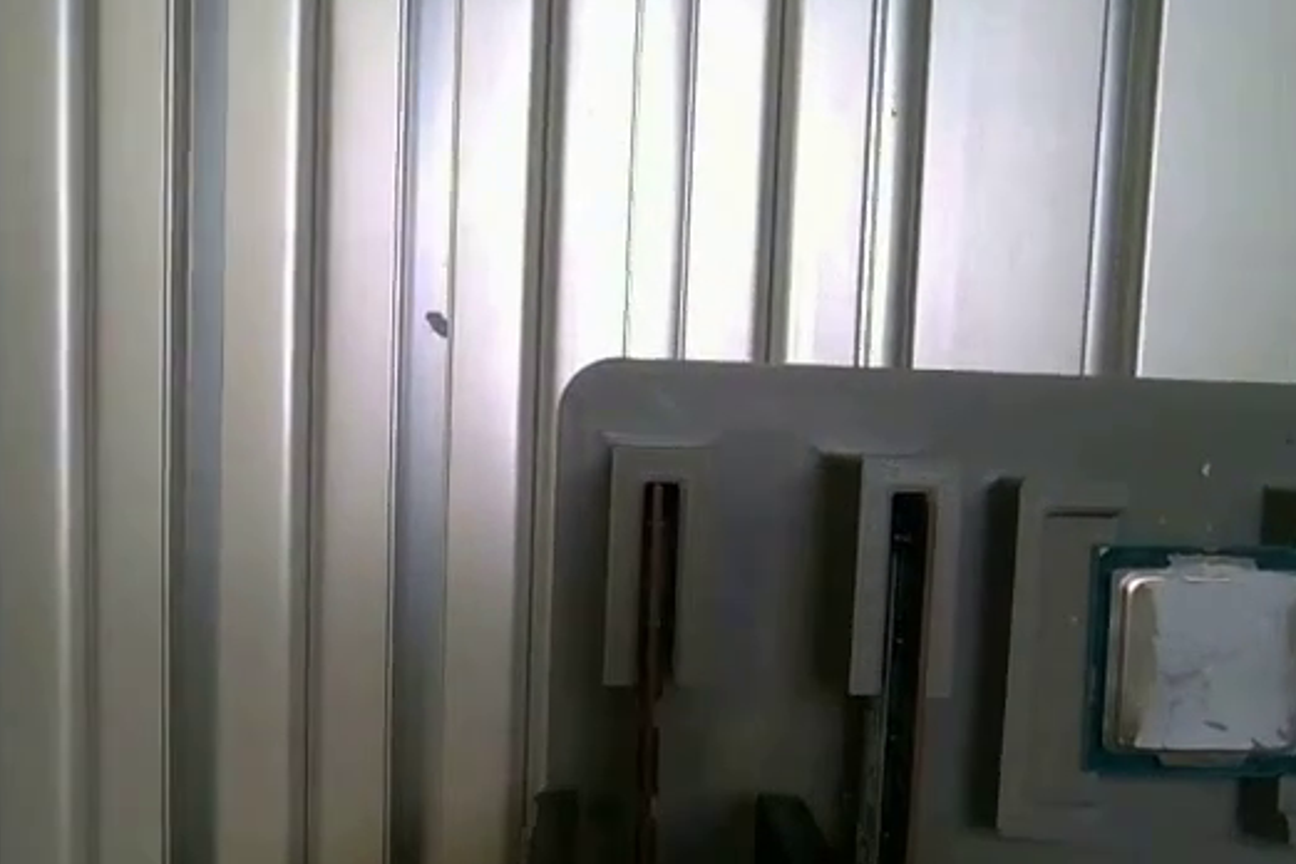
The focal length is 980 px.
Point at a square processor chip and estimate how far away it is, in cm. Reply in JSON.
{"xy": [1200, 644], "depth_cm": 15.3}
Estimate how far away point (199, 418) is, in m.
0.171
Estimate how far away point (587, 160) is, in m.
0.168
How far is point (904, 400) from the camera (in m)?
0.163
